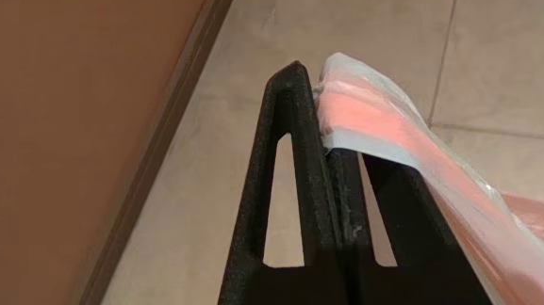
shallower of point (211, 115) and point (107, 292):
point (107, 292)
point (27, 147) distance from viewpoint:
525 millimeters
point (354, 24) observed depth:
732 millimeters
